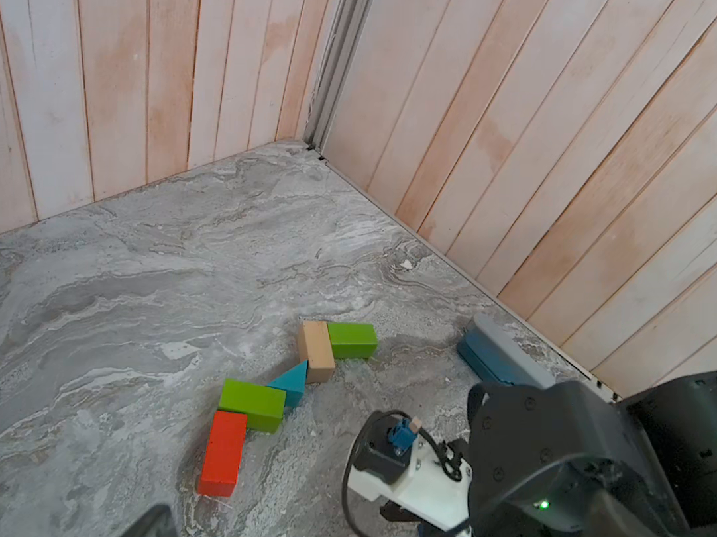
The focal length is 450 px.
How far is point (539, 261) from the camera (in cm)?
75.6
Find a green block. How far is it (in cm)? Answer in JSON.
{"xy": [249, 399], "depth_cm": 42.4}
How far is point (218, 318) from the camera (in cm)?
50.0
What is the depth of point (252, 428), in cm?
43.3
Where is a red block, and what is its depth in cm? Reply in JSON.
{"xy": [222, 460], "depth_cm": 37.9}
